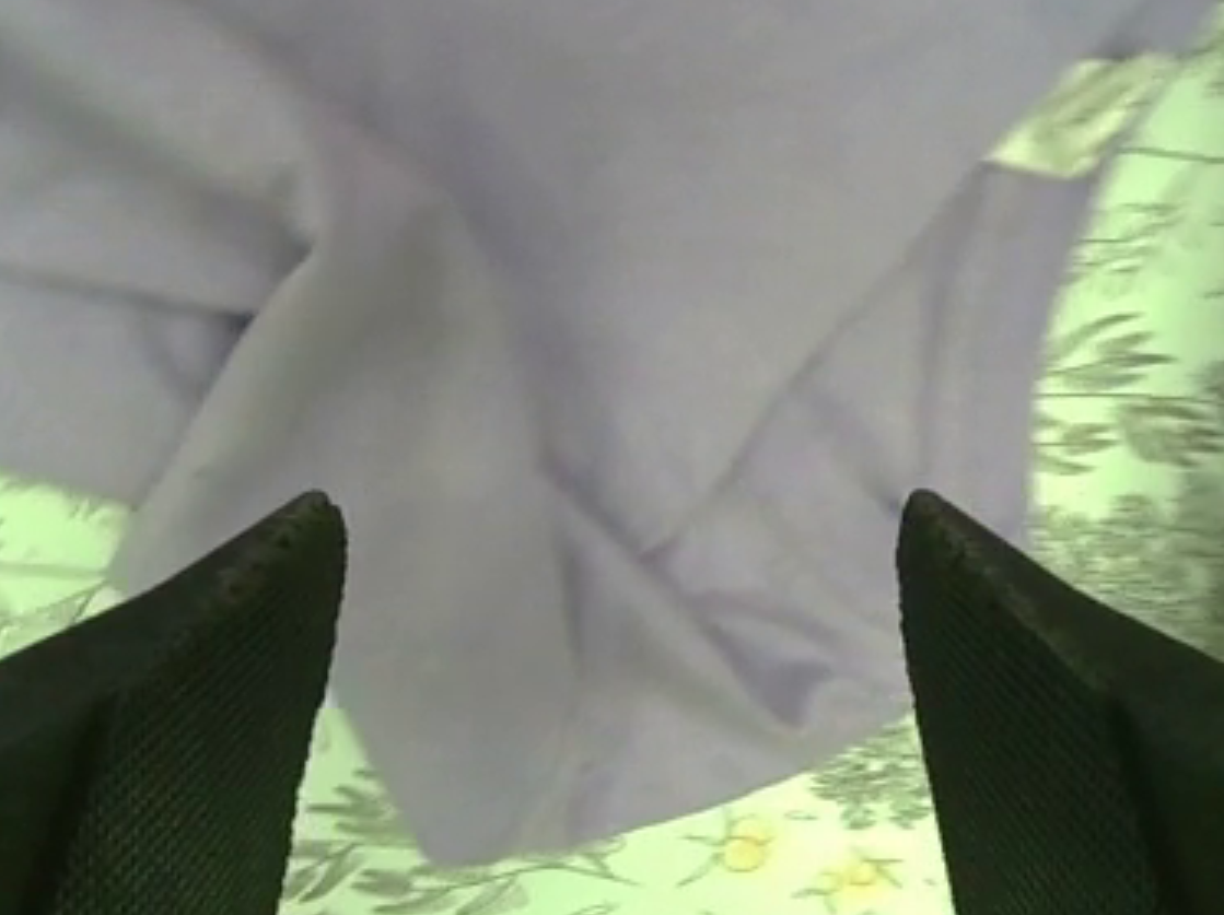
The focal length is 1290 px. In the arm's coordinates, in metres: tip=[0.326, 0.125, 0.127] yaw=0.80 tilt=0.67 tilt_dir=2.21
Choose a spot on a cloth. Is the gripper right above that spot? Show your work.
Cloth: pixel (424, 63)
Spot straight below the gripper: (556, 334)
Offset right in the picture ≈ -0.025 m
Offset up in the picture ≈ 0.053 m
Picture right, in the arm's axes = (cos(yaw), sin(yaw)) = (cos(0.80), sin(0.80)) = (0.697, 0.717)
Picture up, in the arm's axes = (-sin(yaw), cos(yaw)) = (-0.717, 0.697)
Move = offset right × picture right + offset up × picture up = -0.025 × (0.697, 0.717) + 0.053 × (-0.717, 0.697) = (-0.055, 0.019) m
Target = tip + move = (0.326, 0.125) + (-0.055, 0.019) = (0.271, 0.144) m
Length of the move = √((-0.055)² + 0.019²) = 0.058 m
Lined up (within 0.02 m)? 0.058 ≥ 0.02, so no
